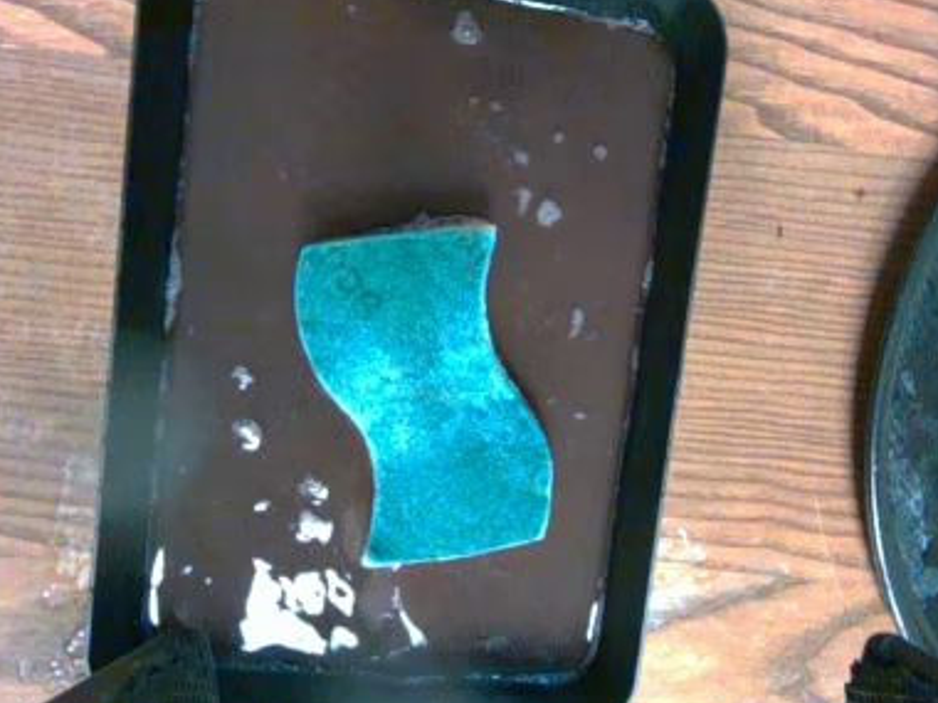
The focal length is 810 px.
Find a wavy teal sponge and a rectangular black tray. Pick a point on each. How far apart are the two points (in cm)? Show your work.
Wavy teal sponge: at (425, 390), depth ≈ 28.7 cm
Rectangular black tray: at (134, 316), depth ≈ 26.3 cm
Gap across the image ≈ 9.6 cm
Depth gap = 28.7 − 26.3 = 2.4 cm
Straight-line distance = √(gap across the image² + depth gap²) = √(9.6² + 2.4²) = 9.9 cm
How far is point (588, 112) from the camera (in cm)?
30.2
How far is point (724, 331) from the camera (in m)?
0.324
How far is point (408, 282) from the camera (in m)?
0.274
